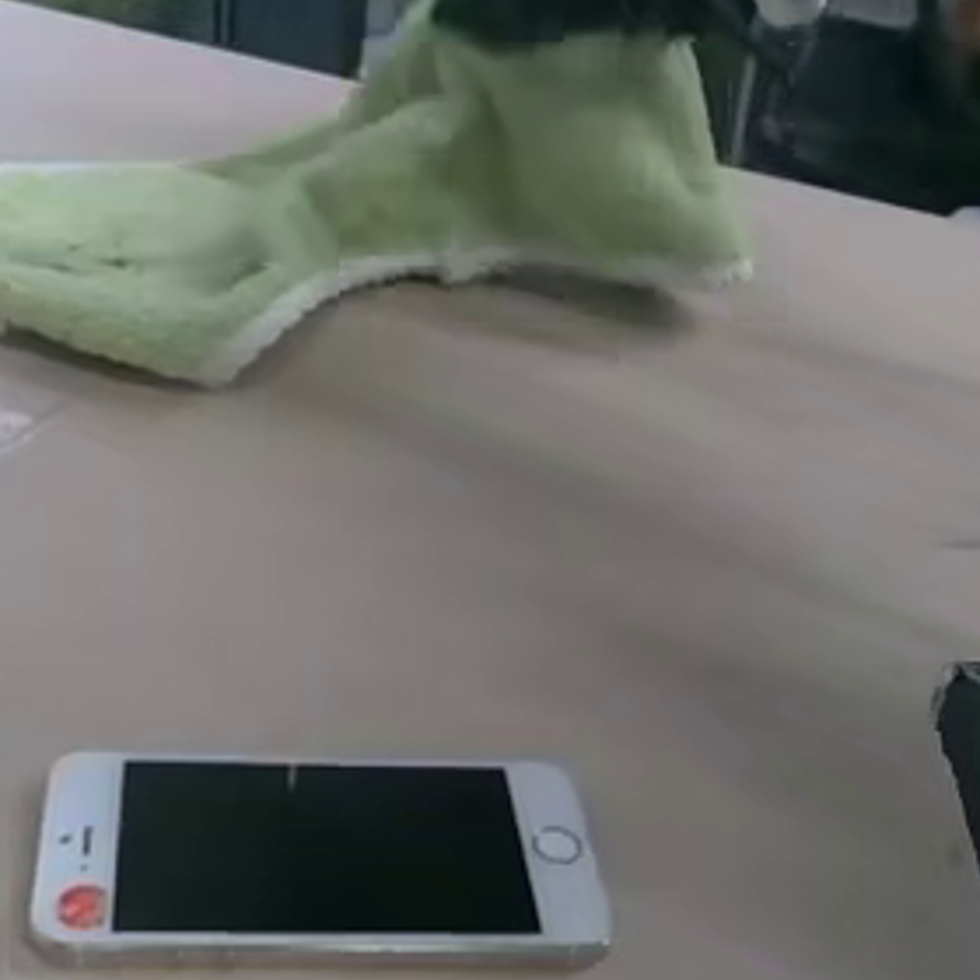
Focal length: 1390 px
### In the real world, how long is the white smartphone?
4.5 inches

